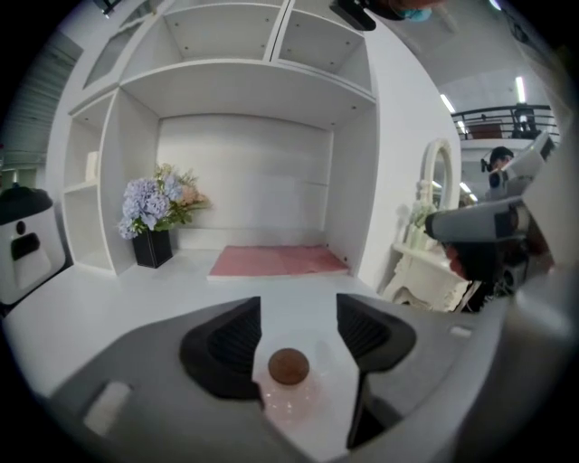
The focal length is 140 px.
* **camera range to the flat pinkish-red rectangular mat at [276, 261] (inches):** 16
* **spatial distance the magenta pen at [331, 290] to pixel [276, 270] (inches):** not found
